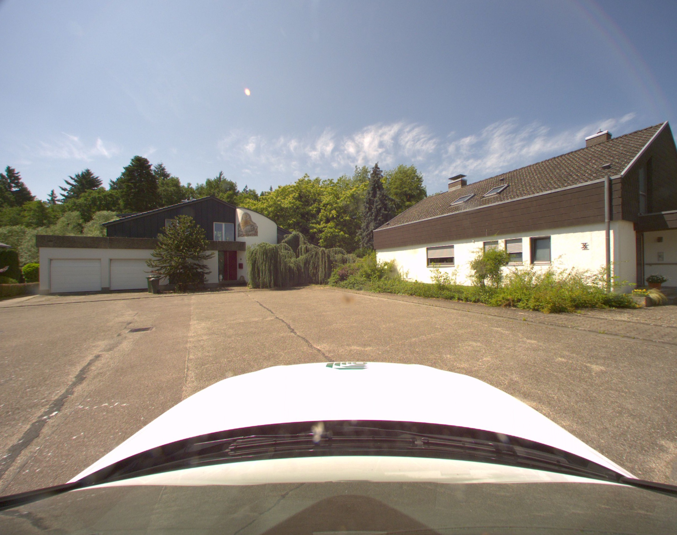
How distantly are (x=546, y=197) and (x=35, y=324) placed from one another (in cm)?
1772

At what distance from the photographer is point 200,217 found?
20.7 m

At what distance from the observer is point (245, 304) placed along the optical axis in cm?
1062

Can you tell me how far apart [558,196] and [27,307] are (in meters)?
23.0

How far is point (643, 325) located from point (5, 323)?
17022mm

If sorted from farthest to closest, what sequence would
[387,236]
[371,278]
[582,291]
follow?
1. [387,236]
2. [371,278]
3. [582,291]

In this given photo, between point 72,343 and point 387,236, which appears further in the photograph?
point 387,236

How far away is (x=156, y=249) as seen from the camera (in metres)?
18.0

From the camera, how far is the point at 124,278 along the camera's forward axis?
17.2 meters

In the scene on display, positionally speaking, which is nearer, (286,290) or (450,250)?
(450,250)

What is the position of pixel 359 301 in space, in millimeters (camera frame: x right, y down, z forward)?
(671, 1456, 10538)

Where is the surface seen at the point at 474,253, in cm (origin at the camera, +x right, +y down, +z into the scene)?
(655, -64, 1266)

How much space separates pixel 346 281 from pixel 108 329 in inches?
470

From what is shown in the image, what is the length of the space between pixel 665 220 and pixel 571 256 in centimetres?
268

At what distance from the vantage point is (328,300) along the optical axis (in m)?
11.1

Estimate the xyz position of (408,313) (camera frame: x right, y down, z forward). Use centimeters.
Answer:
(196, 142, 761)

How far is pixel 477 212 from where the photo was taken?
1238 centimetres

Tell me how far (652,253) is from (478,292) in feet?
22.9

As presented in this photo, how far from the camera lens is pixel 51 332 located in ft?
21.2

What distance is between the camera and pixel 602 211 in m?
8.49

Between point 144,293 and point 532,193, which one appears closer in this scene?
point 532,193

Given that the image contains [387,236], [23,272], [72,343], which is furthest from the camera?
[23,272]

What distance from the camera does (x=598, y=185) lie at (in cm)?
854
